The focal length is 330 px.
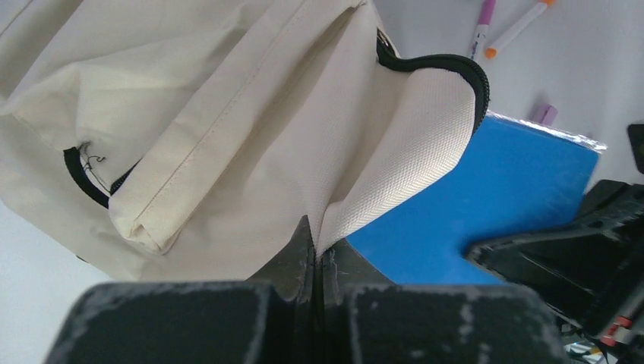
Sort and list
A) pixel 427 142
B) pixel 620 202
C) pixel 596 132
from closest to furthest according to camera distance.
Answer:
pixel 427 142 → pixel 620 202 → pixel 596 132

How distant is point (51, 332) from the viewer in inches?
13.82

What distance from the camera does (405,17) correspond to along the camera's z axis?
0.368 meters

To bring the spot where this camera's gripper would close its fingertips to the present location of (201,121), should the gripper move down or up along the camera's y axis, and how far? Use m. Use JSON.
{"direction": "up", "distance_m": 0.063}

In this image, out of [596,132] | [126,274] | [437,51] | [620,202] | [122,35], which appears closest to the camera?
[620,202]

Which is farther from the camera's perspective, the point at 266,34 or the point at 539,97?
the point at 539,97

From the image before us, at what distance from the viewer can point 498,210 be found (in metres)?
0.225

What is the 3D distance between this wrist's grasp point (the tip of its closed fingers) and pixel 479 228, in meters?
0.137

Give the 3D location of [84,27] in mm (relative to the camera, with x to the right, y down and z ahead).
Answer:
(-181, -118, 245)

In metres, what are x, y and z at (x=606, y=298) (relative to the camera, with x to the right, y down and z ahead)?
(0.177, 0.072, 0.203)

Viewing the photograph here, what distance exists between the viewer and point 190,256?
26.1cm

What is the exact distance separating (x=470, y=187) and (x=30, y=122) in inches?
13.29

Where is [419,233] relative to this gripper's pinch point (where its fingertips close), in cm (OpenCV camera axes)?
(7.0, 1.8, 8.2)

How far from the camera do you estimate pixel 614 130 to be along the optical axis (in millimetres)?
464

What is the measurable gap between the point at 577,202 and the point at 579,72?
0.320 m

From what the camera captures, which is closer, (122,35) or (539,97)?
(122,35)

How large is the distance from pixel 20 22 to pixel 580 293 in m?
0.439

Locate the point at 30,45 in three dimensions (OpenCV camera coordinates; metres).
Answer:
(-0.223, -0.105, 0.247)

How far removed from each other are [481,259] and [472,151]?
0.075 m

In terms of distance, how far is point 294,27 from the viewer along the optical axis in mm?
236

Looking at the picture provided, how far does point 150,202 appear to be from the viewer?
0.226 metres

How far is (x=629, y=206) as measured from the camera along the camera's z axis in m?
0.205

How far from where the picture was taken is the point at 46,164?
27.2cm

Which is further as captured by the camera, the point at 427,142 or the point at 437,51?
the point at 437,51

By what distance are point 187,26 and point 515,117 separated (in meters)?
0.399

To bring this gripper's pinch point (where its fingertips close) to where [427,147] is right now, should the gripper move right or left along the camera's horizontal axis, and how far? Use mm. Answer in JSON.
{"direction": "right", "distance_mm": 40}

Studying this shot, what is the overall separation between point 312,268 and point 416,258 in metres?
0.164
